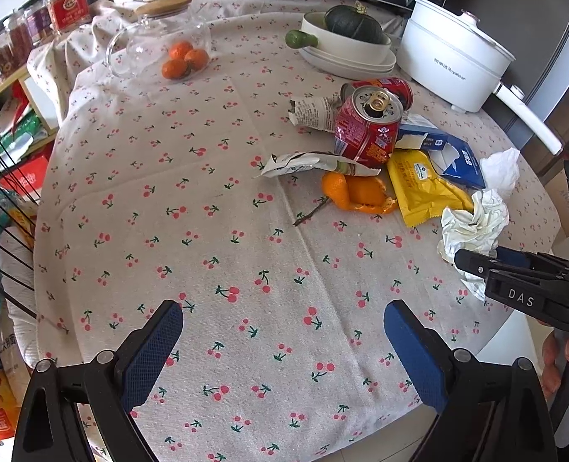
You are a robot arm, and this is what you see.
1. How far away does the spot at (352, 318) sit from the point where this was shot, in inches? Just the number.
7.2
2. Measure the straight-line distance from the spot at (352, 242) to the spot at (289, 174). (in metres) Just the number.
0.088
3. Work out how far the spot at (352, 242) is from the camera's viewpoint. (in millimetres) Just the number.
215
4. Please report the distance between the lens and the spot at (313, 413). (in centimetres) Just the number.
14.6
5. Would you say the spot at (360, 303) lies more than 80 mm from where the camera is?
yes
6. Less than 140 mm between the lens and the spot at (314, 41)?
no
